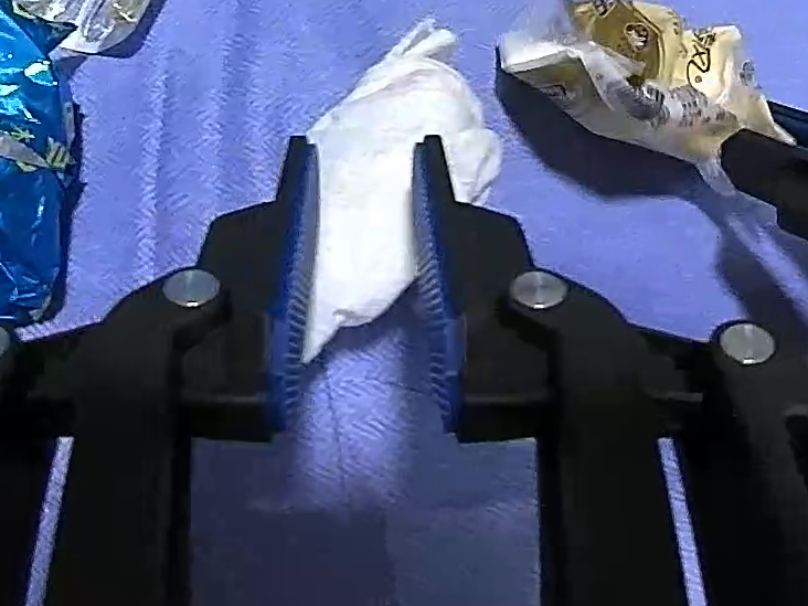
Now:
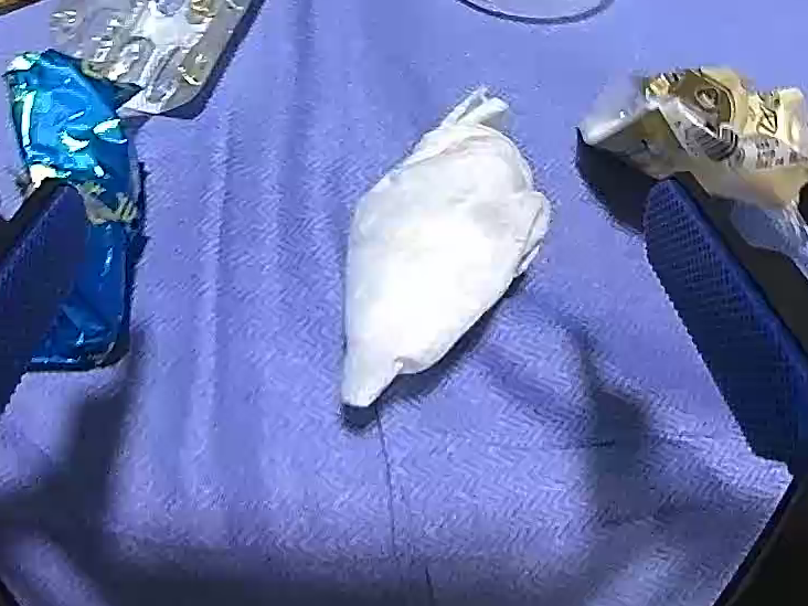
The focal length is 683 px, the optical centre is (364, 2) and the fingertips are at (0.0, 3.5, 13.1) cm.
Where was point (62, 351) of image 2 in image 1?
out of view
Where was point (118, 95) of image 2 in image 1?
[51, 35]
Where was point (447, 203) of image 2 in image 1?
[390, 143]
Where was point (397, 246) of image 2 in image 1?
[338, 190]
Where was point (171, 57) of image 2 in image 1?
out of view
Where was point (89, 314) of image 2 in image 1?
[23, 267]
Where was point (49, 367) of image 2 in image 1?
out of view
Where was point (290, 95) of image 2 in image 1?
[231, 30]
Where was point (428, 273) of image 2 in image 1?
[371, 218]
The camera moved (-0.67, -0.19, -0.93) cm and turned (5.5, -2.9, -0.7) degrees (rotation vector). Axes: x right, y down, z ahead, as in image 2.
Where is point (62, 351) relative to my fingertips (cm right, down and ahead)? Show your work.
Same point in image 1: out of view, so can't triangulate
Depth by eye ~ 13.1 cm
Right of the camera ~ -6.9 cm
Down from the camera ~ 8.0 cm
Offset = (right, down, depth) - fingertips = (-6.9, 8.0, 13.1) - (0.0, 3.5, 13.1) = (-6.9, 4.5, 0.0) cm
If I closed now, would that point be between the fingertips? no
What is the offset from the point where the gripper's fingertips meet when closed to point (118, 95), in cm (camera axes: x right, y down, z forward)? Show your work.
Same point in image 1: (51, 35)
Lens distortion: too large to triangulate
Depth by eye ~ 18.0 cm
Right of the camera ~ -6.8 cm
Down from the camera ~ 2.6 cm
Offset = (right, down, depth) - fingertips = (-6.8, 2.6, 18.0) - (0.0, 3.5, 13.1) = (-6.8, -0.9, 4.9) cm
If I closed now, would that point be between the fingertips? no
